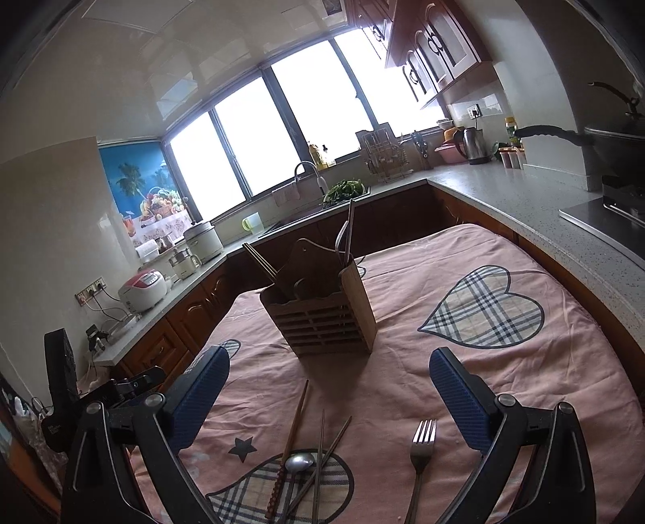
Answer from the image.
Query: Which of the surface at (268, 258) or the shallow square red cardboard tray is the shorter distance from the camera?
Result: I can't tell, because I don't see any shallow square red cardboard tray.
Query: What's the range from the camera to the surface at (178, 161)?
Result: I'd estimate 2.15m.
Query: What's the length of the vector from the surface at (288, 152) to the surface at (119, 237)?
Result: Looks like 1.59m.
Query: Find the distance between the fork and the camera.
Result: I'd say 0.19m.
